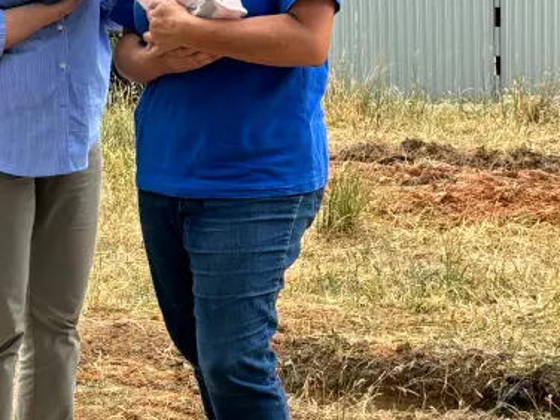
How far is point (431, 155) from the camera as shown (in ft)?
33.0

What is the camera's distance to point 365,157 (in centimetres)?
990

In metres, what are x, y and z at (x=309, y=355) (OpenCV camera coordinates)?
(0.10, 0.51, 5.47)

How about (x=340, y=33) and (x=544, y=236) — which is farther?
(x=340, y=33)

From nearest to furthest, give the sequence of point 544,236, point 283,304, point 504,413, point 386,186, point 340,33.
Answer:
point 504,413 → point 283,304 → point 544,236 → point 386,186 → point 340,33

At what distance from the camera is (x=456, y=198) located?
8.34m

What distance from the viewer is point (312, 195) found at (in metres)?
3.00

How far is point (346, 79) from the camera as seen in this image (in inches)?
520

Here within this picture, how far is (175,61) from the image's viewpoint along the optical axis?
2904 millimetres

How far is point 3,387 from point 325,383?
6.87ft

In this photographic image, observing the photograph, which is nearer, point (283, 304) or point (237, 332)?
point (237, 332)

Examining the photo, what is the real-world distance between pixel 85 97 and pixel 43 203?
0.86ft

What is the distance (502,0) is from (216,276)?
12558 millimetres

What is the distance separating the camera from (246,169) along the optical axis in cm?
290

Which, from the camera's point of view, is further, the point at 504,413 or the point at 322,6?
the point at 504,413

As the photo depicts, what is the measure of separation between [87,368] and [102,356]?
15cm

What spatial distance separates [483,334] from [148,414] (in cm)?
145

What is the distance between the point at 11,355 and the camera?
3.37m

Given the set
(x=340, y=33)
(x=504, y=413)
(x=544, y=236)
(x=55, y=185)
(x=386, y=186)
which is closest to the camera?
(x=55, y=185)

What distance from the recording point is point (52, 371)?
356 cm

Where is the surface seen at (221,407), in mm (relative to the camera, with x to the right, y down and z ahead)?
(-113, 383, 3046)

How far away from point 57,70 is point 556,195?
5.38m

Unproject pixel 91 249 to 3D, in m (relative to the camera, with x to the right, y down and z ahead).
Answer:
(-0.42, 0.09, 3.50)
